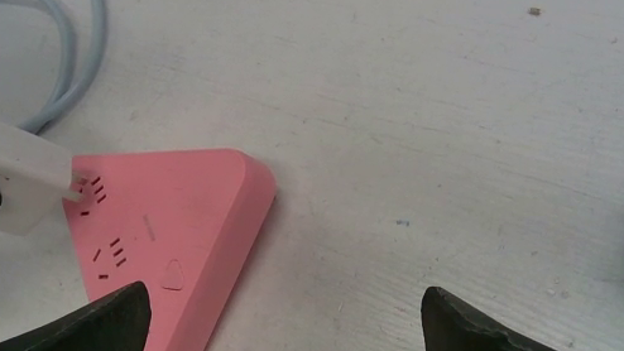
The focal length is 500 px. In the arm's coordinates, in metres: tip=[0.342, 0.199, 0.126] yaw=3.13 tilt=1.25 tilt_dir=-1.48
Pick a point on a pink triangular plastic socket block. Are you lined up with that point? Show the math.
Pink triangular plastic socket block: at (168, 220)
Where the gripper would land if it went straight down: (353, 348)
Gap right in the picture ≈ -0.085 m
Gap up in the picture ≈ 0.061 m
Picture right, in the arm's axes = (cos(yaw), sin(yaw)) = (cos(3.13), sin(3.13)) = (-1.000, 0.012)
Picture up, in the arm's axes = (-sin(yaw), cos(yaw)) = (-0.012, -1.000)
Move = gap right × picture right + gap up × picture up = -0.085 × (-1.000, 0.012) + 0.061 × (-0.012, -1.000) = (0.084, -0.062) m
New position = tip + move = (0.342, 0.199) + (0.084, -0.062) = (0.426, 0.137) m
Distance to move = √(0.084² + (-0.062)²) = 0.104 m
Lined up (within 0.02 m)? 0.104 ≥ 0.02, so no
